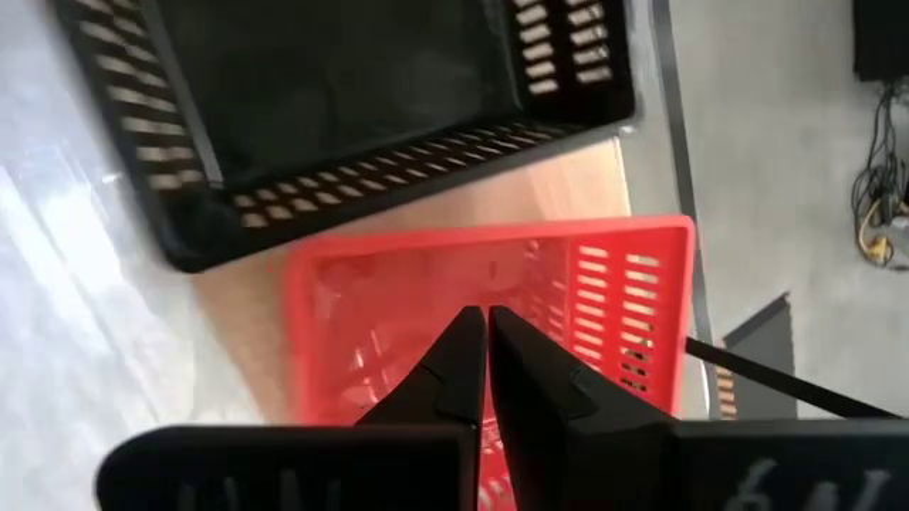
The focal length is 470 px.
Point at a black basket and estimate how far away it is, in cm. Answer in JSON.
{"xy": [304, 112], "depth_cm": 17.7}
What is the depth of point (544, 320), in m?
0.224
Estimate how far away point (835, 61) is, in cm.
175.6
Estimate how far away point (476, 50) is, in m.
0.200
